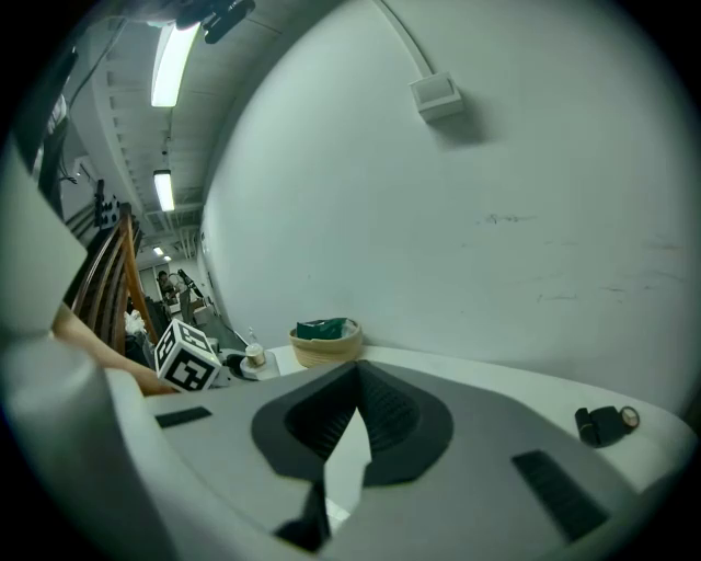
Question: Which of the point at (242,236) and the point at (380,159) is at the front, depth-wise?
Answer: The point at (380,159).

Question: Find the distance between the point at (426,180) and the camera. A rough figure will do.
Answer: 30 cm.

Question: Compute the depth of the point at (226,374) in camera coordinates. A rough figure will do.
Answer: 20 cm.

